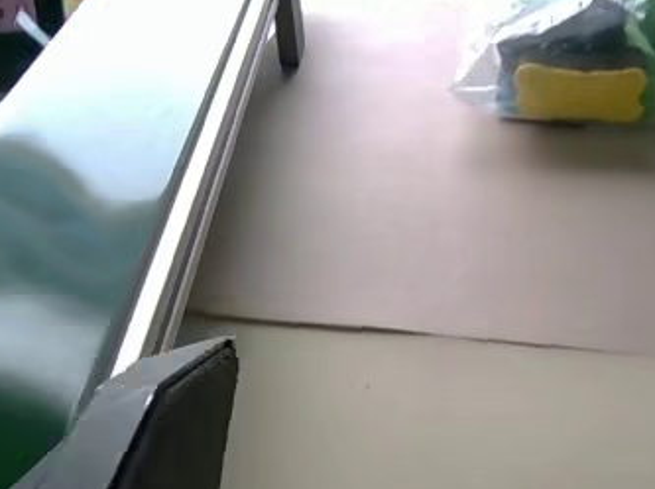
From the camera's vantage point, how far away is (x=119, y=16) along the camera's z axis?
0.386 m

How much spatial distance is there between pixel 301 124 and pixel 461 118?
0.299 feet

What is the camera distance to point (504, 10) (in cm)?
44.0

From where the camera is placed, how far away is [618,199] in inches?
14.46

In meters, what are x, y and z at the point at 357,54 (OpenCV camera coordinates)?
(0.021, -0.126, 0.534)

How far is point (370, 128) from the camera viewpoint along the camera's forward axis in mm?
448

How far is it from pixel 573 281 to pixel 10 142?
0.731 ft

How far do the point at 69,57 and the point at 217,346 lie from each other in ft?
0.930

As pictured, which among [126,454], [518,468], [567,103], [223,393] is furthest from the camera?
[567,103]

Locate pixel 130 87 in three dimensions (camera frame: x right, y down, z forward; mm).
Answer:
(-77, -62, 329)

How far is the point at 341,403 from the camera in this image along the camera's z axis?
0.276m

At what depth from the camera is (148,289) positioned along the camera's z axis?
0.762 feet

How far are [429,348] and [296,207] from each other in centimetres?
12.0

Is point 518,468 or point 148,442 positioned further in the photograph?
point 518,468

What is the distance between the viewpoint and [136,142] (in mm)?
297

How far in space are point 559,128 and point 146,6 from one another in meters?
0.223

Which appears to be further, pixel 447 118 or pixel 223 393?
pixel 447 118

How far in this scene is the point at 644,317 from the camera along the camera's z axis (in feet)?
0.965

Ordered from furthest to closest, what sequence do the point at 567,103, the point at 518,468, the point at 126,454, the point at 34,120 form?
the point at 567,103, the point at 34,120, the point at 518,468, the point at 126,454

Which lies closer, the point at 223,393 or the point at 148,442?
the point at 148,442

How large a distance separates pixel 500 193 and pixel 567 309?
94 millimetres

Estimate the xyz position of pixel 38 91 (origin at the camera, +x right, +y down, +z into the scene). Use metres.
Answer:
(-0.113, -0.059, 0.328)

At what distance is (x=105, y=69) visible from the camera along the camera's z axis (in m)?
0.343
